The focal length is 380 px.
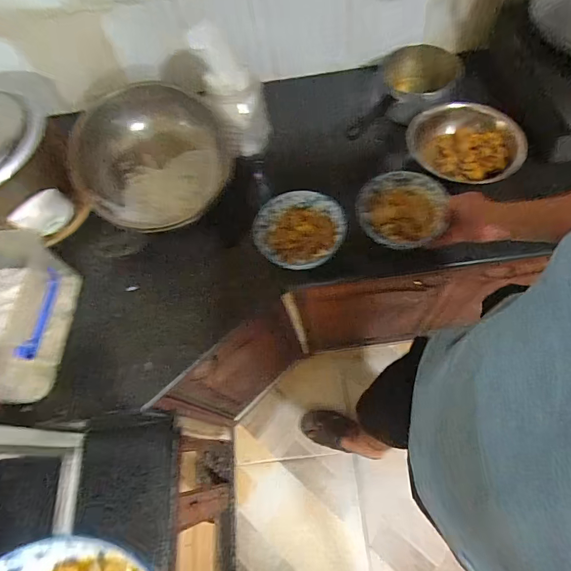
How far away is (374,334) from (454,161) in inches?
23.70

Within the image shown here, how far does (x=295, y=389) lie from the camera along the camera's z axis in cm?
133.3

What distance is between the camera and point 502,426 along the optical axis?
0.879 feet

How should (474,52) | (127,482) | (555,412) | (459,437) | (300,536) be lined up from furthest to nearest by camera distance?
(300,536)
(474,52)
(127,482)
(459,437)
(555,412)

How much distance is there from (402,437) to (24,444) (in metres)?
0.683

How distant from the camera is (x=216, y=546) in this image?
3.830 feet

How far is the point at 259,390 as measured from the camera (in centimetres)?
130.0

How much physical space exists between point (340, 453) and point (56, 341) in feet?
2.827

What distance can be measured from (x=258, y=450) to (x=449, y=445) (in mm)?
1022

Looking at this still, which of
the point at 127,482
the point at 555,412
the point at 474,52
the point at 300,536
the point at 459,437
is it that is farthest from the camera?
the point at 300,536

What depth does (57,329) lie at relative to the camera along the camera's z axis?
0.757 metres

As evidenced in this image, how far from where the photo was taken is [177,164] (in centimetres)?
83.2

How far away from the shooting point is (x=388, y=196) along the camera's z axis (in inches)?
29.21

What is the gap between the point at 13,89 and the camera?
1035 mm

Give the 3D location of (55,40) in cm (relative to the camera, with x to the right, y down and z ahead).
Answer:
(-57.5, -62.0, 94.5)

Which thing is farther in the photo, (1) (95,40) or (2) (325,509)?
(2) (325,509)

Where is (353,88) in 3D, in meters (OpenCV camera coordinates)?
(0.198, -0.571, 1.046)

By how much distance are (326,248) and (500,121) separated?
487 millimetres

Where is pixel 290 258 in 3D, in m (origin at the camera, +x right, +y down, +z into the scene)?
(0.012, -0.053, 0.721)

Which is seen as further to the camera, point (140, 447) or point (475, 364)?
point (140, 447)

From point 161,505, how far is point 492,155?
3.253 ft

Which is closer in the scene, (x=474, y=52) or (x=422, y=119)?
(x=422, y=119)

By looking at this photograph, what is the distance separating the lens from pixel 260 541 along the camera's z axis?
117.9 centimetres
